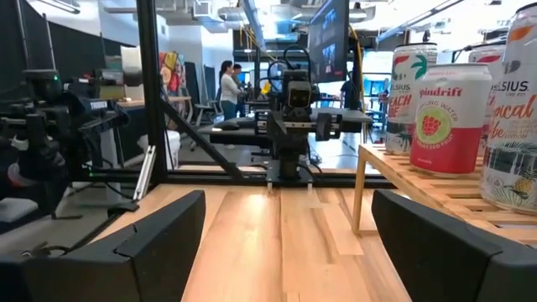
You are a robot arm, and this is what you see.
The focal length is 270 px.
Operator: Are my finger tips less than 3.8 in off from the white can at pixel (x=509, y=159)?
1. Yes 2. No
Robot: 2
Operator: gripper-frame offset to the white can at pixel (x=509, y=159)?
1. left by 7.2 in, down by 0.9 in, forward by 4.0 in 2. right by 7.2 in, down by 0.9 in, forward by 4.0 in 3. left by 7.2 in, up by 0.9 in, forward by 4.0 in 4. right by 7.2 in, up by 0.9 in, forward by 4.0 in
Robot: 2
